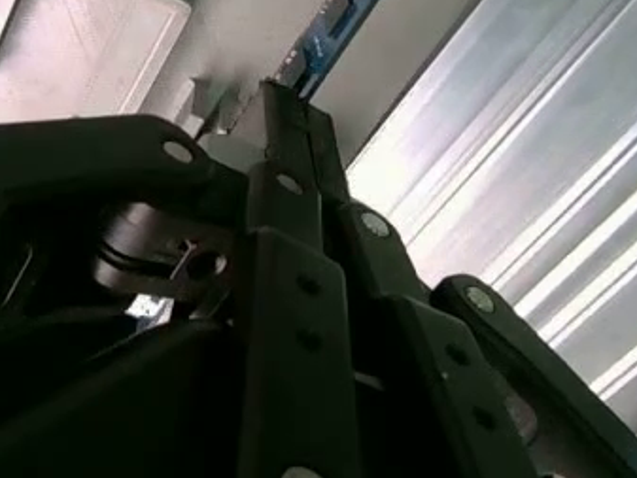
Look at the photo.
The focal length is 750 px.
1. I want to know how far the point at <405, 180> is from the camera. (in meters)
0.273 meters
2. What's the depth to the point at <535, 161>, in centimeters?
27.2 centimeters
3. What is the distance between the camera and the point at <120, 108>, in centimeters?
23.0 centimeters
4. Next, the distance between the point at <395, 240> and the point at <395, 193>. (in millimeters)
144 millimeters
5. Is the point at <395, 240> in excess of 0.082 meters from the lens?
yes
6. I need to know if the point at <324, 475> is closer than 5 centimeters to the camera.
no
